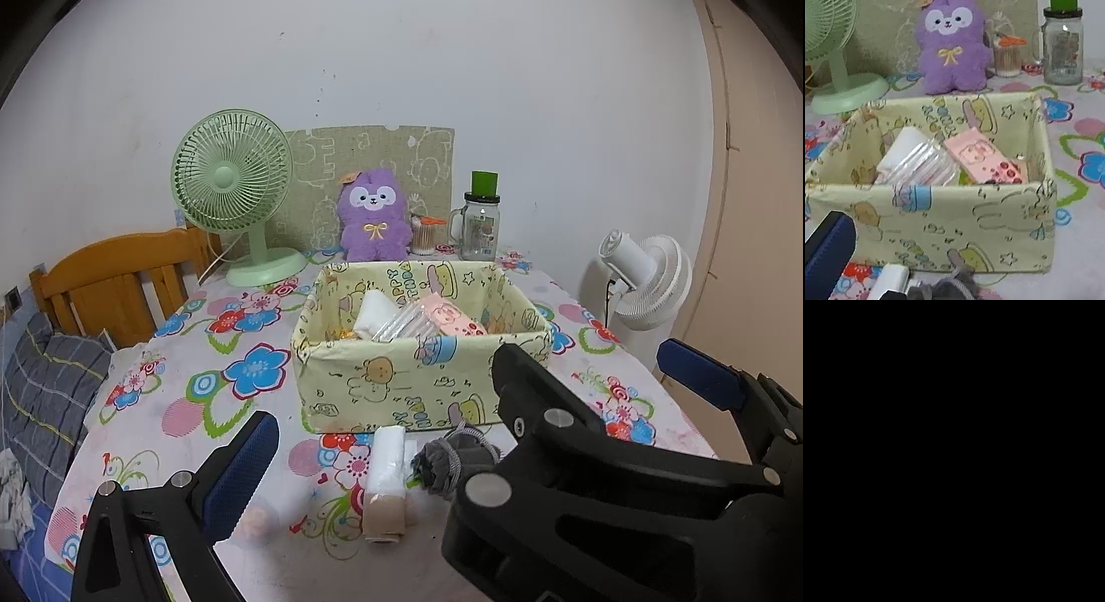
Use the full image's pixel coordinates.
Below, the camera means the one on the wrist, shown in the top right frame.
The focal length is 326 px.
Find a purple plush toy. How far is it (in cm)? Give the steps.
Pixel: (955, 39)
Edges: (917, 42), (983, 37)
Size in the image = sqrt((983 - 917)^2 + (42 - 37)^2) = 66 px
Real size: about 12.7 cm
Depth = focal length * real size / size in the image = 326 * 12.7 / 66 = 62.7 cm
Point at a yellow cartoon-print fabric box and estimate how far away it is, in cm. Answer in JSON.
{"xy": [936, 221], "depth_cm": 22.0}
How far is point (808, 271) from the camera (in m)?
0.07
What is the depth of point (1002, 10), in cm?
66.7
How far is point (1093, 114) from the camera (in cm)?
48.3
